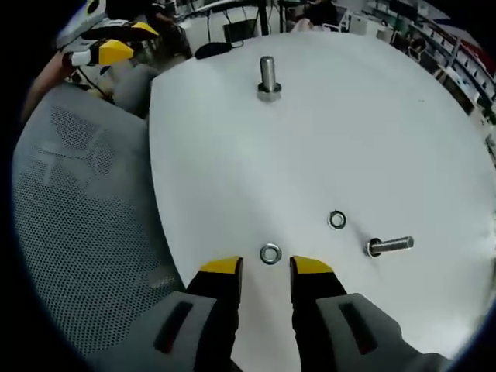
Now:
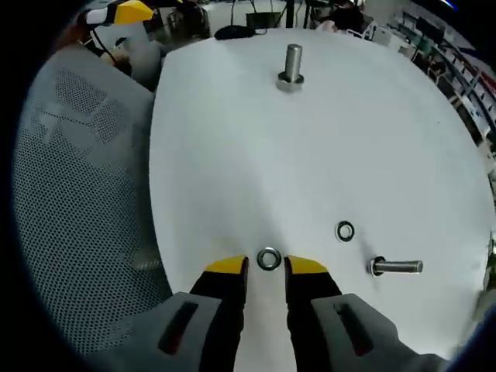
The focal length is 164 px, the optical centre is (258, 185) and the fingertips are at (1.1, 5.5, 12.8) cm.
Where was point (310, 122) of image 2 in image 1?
[292, 127]
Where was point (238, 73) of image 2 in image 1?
[221, 89]
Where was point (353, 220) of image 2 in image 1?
[343, 209]
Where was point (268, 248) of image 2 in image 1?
[269, 244]
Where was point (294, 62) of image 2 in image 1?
[268, 73]
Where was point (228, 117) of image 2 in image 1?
[218, 134]
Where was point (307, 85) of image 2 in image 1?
[285, 92]
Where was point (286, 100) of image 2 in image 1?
[267, 109]
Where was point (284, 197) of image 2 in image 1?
[277, 198]
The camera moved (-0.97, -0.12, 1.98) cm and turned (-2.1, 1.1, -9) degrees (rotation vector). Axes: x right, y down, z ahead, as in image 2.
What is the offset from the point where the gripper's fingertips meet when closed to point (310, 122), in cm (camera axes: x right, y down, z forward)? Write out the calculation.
In image 1: (292, 127)
Lens distortion: too large to triangulate
Estimated depth ≈ 17.7 cm
Right of the camera ≈ 6.1 cm
Down from the camera ≈ -7.3 cm
From the fingertips = (right, down, depth) - fingertips = (6.1, -7.3, 17.7) - (1.1, 5.5, 12.8) = (5.0, -12.8, 4.9) cm
Between the fingers? no
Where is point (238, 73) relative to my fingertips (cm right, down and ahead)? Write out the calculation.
In image 1: (221, 89)
Lens distortion: too large to triangulate
Estimated depth ≈ 21.9 cm
Right of the camera ≈ -3.3 cm
Down from the camera ≈ -18.1 cm
From the fingertips = (right, down, depth) - fingertips = (-3.3, -18.1, 21.9) - (1.1, 5.5, 12.8) = (-4.4, -23.6, 9.1) cm
Between the fingers? no
